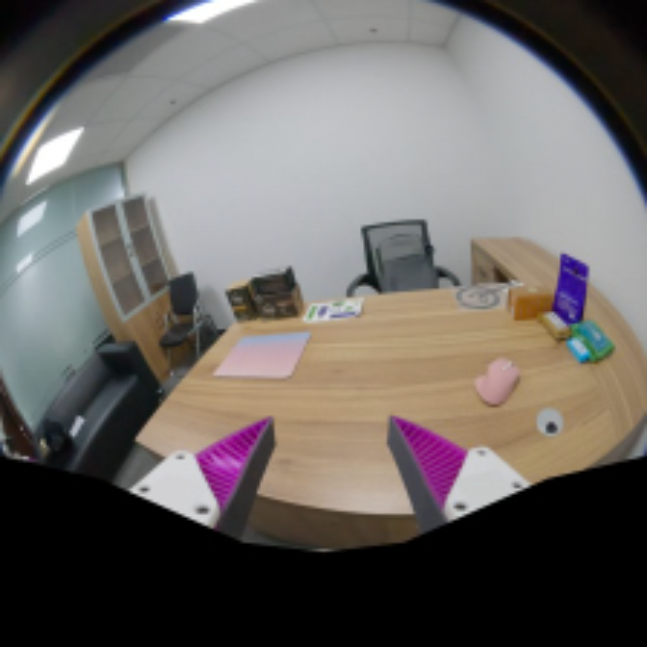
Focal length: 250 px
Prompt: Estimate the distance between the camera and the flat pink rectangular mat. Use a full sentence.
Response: From the look of it, the flat pink rectangular mat is 716mm from the camera.

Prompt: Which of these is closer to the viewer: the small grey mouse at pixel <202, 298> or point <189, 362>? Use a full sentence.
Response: I'd need a view that shows the small grey mouse, and this one doesn't.

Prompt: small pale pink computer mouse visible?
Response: Yes

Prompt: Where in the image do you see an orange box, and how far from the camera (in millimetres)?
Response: <532, 301>, 518mm

